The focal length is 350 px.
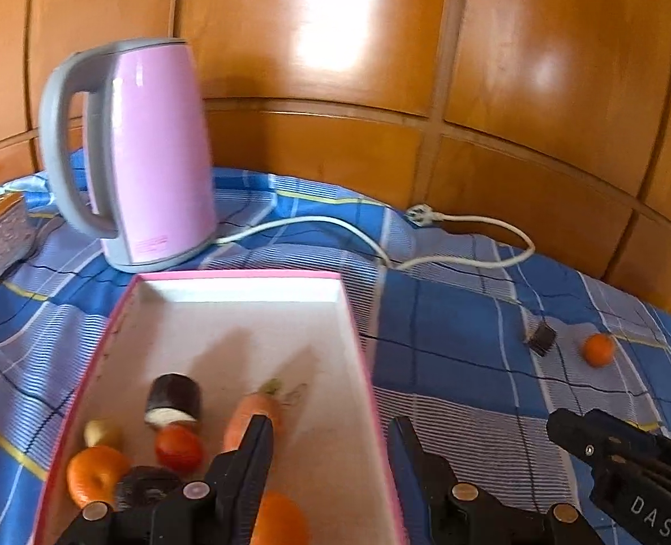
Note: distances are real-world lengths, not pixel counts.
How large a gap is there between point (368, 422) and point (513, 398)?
0.145 m

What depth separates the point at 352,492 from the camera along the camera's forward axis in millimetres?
167

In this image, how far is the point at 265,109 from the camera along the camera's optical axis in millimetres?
459

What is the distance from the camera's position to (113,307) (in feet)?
0.911

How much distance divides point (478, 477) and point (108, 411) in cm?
25.3

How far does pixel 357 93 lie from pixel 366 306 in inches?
11.86

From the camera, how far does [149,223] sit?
30.6 centimetres

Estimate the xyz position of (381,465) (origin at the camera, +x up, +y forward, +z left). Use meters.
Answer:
(-0.102, 0.164, -0.026)

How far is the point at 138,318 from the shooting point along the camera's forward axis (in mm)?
262

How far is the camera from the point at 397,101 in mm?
433

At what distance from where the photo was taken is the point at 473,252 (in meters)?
0.439

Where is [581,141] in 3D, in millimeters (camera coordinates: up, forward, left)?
(217, 402, -364)

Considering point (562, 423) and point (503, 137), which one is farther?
point (503, 137)

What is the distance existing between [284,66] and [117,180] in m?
0.281

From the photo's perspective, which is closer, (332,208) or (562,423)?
(562,423)

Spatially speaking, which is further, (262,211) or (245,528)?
(262,211)

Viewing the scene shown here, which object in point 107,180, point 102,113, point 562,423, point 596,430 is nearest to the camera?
point 596,430

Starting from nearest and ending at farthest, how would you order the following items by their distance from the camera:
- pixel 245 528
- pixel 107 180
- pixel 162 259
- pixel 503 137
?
pixel 245 528
pixel 107 180
pixel 162 259
pixel 503 137

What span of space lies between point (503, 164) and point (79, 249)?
1.945 ft

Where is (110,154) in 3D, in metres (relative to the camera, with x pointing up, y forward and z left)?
(0.117, 0.256, 0.200)

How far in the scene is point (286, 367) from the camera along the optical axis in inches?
9.59

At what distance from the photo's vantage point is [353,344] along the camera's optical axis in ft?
0.772

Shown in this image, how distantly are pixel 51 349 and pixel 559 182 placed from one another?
25.95 inches
